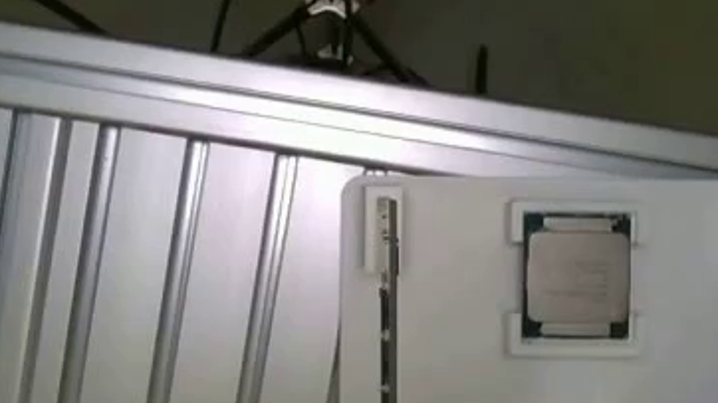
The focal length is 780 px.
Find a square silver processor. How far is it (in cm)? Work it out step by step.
Location: (578, 253)
Edges: (577, 215), (577, 336)
Size in the image = 336 - 215 = 121 px
Real size ≈ 5.1 cm
Distance from the camera = focal length * real size / size in the image = 780 * 5.1 / 121 = 32.9 cm
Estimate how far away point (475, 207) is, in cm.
33.7
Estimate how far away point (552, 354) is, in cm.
32.8
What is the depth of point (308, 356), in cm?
34.6
